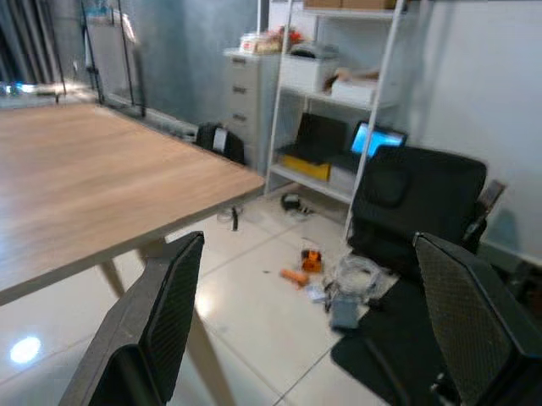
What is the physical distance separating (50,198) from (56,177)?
0.068m

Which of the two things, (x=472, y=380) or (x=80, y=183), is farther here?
(x=80, y=183)

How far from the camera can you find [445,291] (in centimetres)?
9.0

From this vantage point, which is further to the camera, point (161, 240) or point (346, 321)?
point (346, 321)

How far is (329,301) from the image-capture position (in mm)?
1154

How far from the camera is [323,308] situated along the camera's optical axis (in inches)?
45.03

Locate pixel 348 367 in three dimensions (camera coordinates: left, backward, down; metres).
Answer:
(-0.212, -0.940, 0.472)

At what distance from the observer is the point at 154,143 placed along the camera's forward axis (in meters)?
0.602

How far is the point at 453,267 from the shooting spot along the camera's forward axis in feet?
0.278

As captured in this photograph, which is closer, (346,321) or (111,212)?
(111,212)

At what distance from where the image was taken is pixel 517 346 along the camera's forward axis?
0.210 ft

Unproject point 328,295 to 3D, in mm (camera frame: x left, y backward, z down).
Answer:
(-194, -1177, 340)

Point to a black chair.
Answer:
(423, 203)

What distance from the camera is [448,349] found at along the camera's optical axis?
3.43 inches

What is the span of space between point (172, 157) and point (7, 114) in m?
0.517

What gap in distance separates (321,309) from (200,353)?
63.5cm

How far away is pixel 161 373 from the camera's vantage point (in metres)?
0.072

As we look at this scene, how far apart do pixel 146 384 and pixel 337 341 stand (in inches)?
41.79
